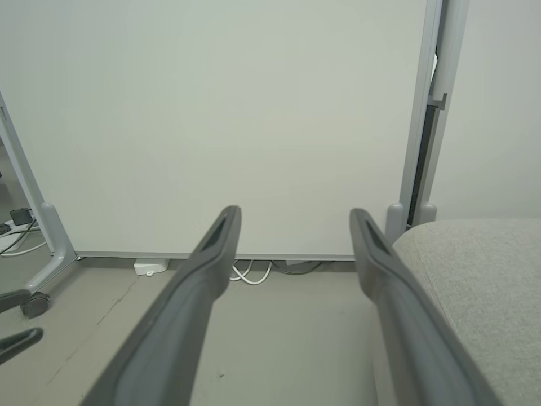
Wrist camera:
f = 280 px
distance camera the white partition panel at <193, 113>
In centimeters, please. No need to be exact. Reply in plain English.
I'd estimate 64 centimetres.

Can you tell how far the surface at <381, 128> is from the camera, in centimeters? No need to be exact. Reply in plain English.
59 centimetres, roughly.

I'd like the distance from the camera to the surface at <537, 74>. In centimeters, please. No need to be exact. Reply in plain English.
The surface at <537, 74> sits about 48 centimetres away.

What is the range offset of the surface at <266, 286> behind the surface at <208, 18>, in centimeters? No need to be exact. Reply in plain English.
It's 25 centimetres farther away.

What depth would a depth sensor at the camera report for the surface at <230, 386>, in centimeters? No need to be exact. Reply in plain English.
55 centimetres from the camera.

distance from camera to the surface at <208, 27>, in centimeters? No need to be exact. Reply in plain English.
The surface at <208, 27> sits about 55 centimetres away.

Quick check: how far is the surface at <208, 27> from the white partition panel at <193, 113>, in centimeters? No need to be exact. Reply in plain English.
18 centimetres

